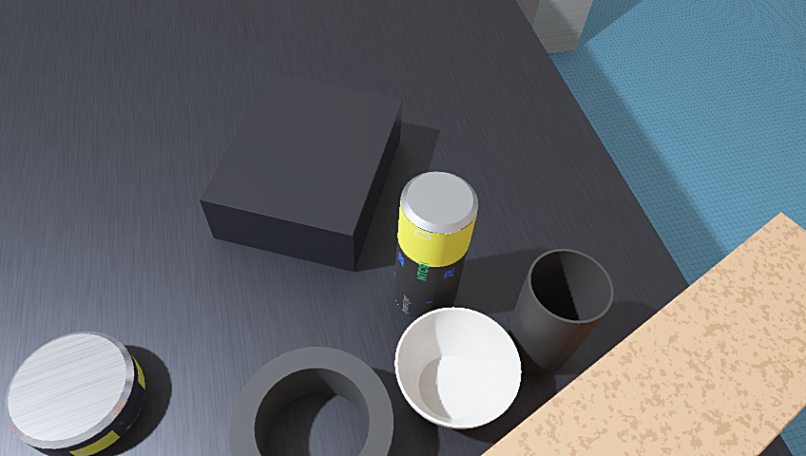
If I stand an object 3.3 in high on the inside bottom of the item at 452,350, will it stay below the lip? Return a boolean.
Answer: false
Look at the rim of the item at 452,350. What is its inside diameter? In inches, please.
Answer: 3.4 in
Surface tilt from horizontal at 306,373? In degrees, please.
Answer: 89°
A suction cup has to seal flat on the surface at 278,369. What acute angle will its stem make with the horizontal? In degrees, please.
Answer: 90°
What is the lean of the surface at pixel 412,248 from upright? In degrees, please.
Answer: 0°
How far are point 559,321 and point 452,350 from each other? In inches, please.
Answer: 4.3 in
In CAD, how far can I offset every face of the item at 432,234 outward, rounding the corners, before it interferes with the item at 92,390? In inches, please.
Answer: 8.0 in
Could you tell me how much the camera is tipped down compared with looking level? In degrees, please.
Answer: 55°
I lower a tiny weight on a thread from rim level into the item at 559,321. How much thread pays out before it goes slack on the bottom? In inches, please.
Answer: 3.9 in
